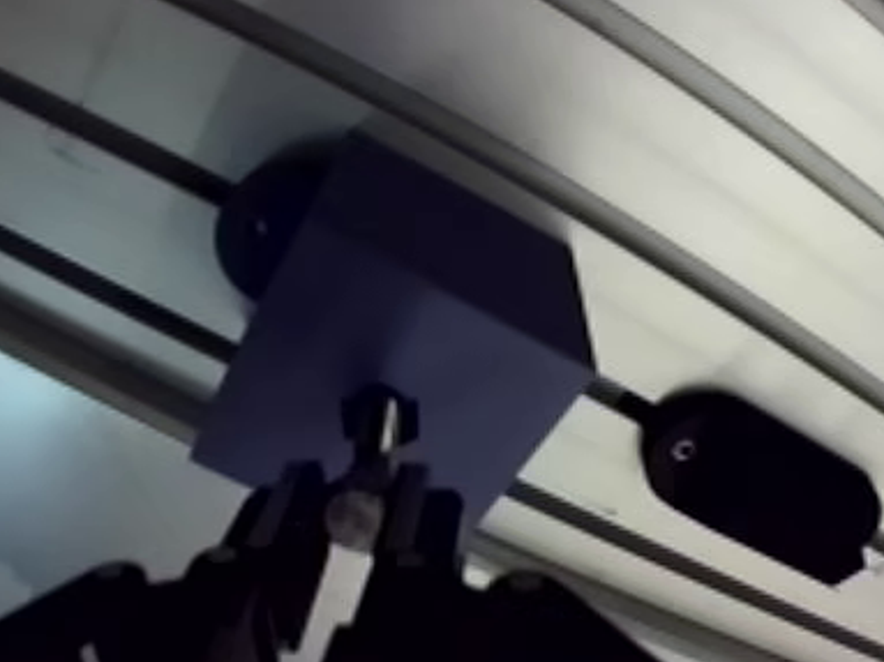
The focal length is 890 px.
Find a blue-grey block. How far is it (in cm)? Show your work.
Position in the image: (421, 298)
Edges: (267, 290), (541, 438)
Apparent span = sqrt((541 - 267)**2 + (438 - 290)**2) = 311 px
Real span ~ 7.3 cm
Distance = focal length * real span / apparent span = 890 * 7.3 / 311 = 20.9 cm
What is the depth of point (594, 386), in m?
0.296
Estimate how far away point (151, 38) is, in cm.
21.7
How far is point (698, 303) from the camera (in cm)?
27.2
